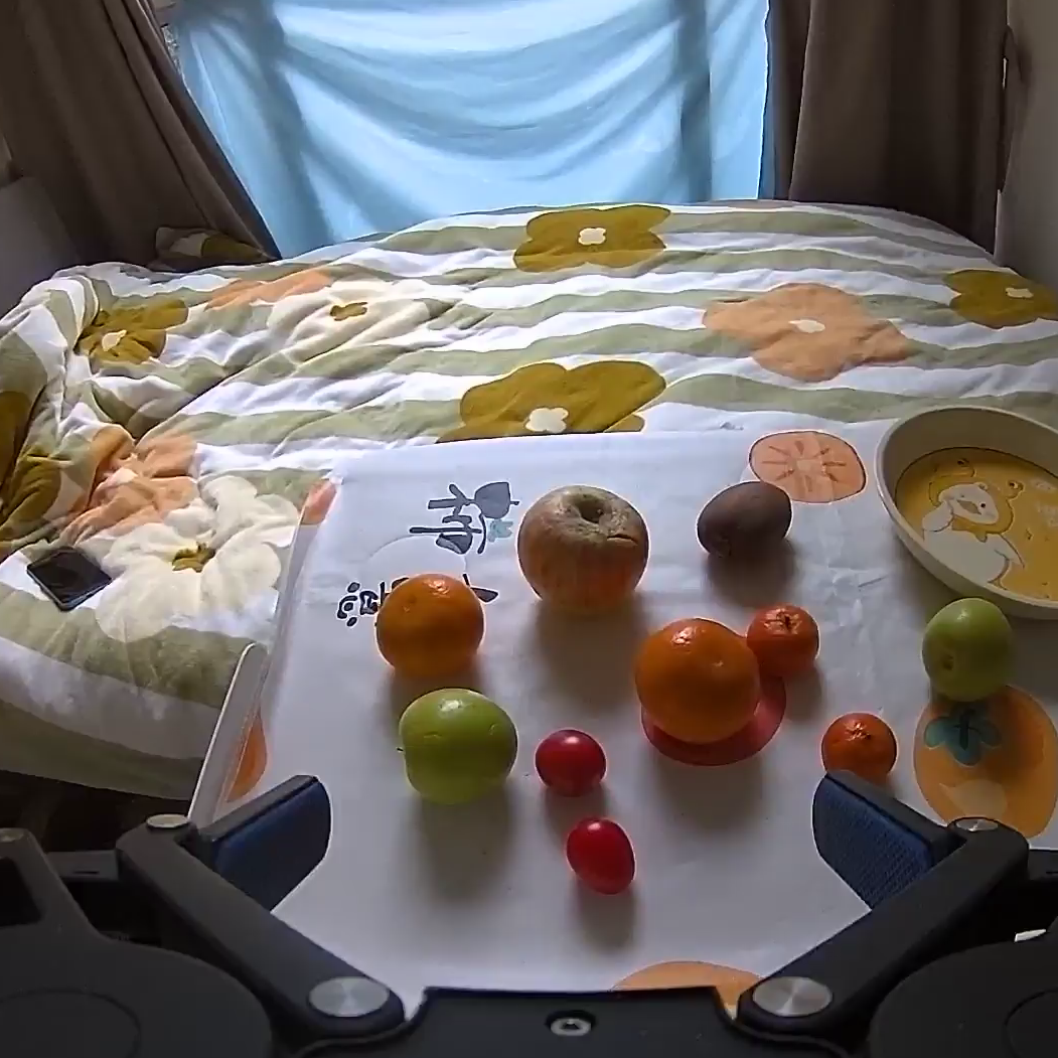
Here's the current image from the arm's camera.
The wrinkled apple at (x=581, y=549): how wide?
7.1 centimetres
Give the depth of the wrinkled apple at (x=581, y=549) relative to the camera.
39.4 centimetres
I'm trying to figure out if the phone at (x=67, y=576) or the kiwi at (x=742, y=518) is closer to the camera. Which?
the kiwi
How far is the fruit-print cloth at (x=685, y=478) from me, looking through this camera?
51.5 centimetres
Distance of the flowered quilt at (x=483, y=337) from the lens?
106.8 centimetres
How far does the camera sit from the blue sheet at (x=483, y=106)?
141.2 centimetres
